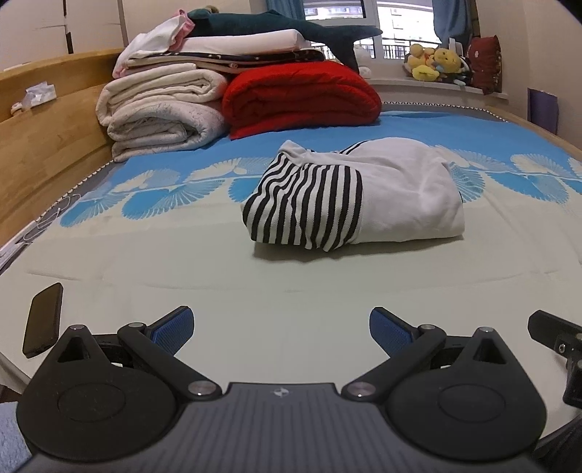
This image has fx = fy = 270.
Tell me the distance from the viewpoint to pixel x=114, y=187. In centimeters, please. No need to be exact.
about 76 cm
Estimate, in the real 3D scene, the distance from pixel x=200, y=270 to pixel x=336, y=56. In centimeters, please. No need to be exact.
about 108 cm
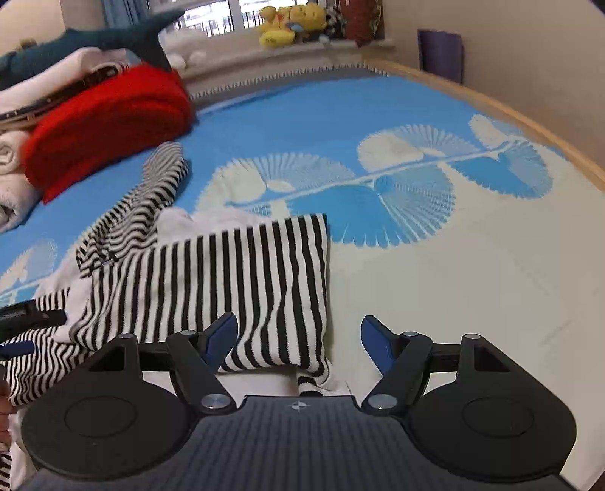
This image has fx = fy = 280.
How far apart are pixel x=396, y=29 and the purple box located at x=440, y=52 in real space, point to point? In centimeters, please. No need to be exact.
about 29 cm
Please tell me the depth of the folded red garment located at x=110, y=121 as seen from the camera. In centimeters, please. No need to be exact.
about 58 cm
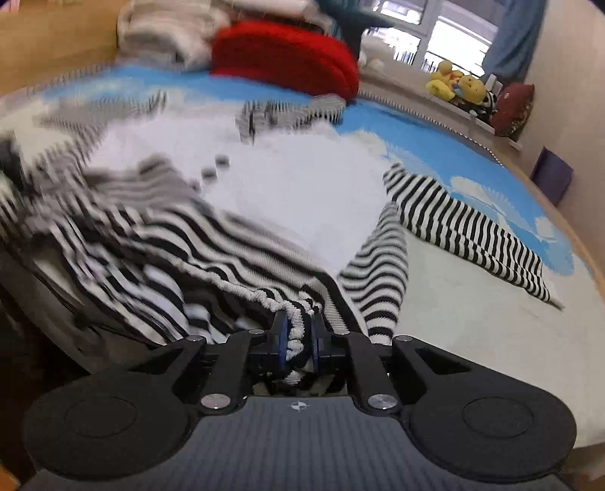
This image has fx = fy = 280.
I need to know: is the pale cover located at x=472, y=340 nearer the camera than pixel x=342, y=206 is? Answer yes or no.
yes
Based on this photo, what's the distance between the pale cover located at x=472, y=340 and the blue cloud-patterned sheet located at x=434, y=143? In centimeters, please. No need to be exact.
about 83 cm
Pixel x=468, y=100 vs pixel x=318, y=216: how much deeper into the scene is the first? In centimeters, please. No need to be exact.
about 88 cm
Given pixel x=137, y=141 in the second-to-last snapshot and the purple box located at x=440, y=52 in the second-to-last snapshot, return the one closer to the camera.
pixel x=137, y=141 in the second-to-last snapshot
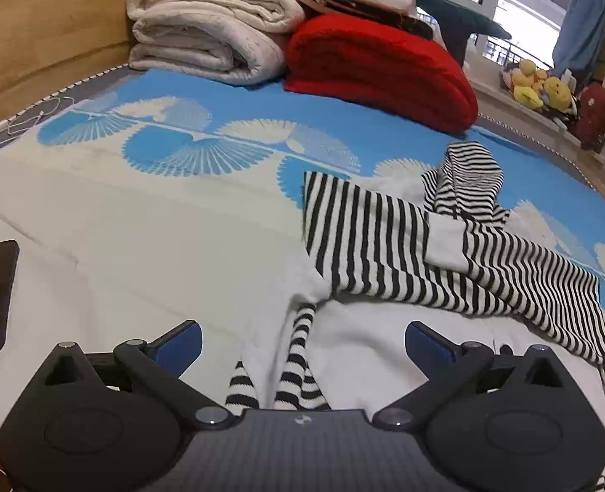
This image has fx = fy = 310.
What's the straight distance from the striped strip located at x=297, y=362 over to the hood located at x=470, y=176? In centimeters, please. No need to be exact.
about 56 cm
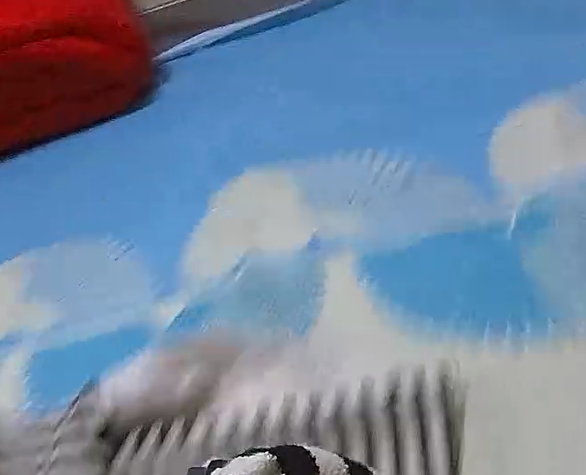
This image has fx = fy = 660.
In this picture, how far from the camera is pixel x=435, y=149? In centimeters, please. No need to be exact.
about 63 cm
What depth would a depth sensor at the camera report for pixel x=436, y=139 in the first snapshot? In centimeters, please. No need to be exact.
about 72 cm
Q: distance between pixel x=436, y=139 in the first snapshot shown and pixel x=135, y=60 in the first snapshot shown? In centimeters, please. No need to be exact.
about 120 cm
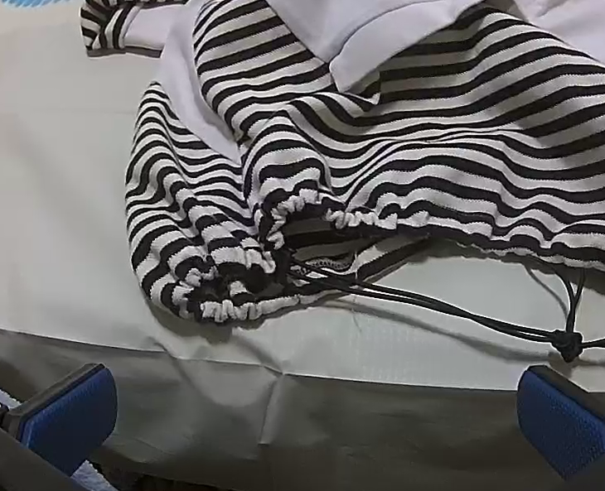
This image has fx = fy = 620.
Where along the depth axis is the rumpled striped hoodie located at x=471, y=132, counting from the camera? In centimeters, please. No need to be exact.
about 39 cm
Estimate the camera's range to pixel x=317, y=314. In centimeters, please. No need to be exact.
about 33 cm
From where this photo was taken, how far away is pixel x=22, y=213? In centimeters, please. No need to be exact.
about 40 cm
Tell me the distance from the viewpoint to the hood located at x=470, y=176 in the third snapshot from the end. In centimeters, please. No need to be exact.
about 59 cm
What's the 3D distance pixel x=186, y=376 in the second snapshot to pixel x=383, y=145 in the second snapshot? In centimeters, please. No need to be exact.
about 53 cm
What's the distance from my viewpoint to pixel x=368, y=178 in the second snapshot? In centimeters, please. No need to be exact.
about 42 cm
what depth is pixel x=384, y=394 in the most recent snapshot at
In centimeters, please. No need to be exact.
about 31 cm
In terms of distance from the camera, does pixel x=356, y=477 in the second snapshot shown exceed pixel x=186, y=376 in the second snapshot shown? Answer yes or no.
no
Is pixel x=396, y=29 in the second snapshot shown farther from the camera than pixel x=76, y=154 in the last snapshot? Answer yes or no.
yes
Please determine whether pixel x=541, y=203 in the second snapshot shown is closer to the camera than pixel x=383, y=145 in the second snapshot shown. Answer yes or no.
yes
